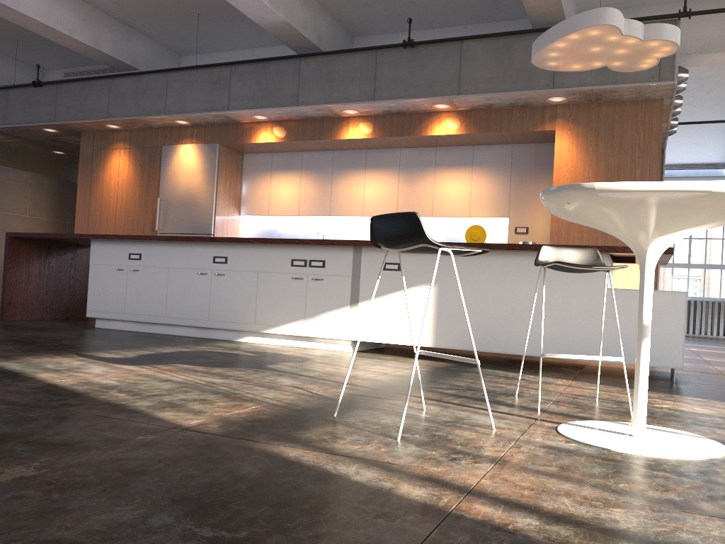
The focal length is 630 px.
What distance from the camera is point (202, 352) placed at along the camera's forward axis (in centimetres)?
473

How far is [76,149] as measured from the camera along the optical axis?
1082cm

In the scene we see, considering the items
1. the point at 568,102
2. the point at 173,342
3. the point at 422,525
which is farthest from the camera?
the point at 568,102

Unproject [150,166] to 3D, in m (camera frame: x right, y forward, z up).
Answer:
(-3.42, 8.98, 1.71)

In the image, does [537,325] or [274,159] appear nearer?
[537,325]

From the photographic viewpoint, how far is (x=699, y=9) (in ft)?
22.7

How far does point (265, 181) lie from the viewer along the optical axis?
890 centimetres

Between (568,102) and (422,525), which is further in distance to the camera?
(568,102)

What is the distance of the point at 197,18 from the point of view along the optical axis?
8.17m

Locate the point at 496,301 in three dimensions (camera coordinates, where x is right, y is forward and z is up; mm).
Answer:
(848, 4946, -124)

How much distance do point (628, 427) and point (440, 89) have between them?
199 inches

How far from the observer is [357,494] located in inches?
62.7

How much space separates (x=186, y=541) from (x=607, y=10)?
481cm

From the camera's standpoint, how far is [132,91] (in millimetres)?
8519

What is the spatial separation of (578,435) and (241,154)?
7587 millimetres

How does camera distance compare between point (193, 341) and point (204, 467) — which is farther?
point (193, 341)

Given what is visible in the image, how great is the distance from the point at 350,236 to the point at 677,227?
653 cm

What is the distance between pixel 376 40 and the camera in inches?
329

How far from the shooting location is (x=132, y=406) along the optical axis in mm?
2543

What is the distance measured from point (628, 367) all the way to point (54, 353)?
4554mm

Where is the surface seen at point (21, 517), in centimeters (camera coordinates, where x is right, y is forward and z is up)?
(-77, 131, -48)

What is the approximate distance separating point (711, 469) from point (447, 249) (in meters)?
1.17

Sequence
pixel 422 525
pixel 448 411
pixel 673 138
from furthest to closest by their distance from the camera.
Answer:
pixel 673 138
pixel 448 411
pixel 422 525
